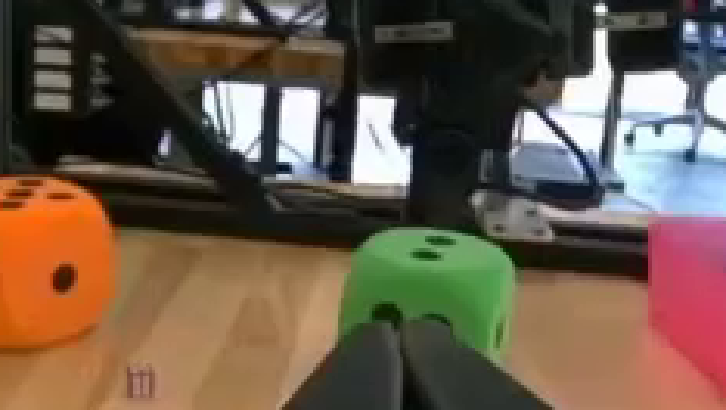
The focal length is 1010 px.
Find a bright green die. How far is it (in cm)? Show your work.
Location: (439, 274)
Endpoints: (352, 275), (511, 302)
Size in pixels = √((511 - 352)² + (302 - 275)²) = 161 px
True size ≈ 8.3 cm
Distance = focal length · true size / size in pixels = 1010 · 8.3 / 161 = 52.1 cm
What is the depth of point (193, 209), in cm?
78.6
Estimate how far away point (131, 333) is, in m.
0.598
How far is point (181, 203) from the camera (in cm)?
80.5
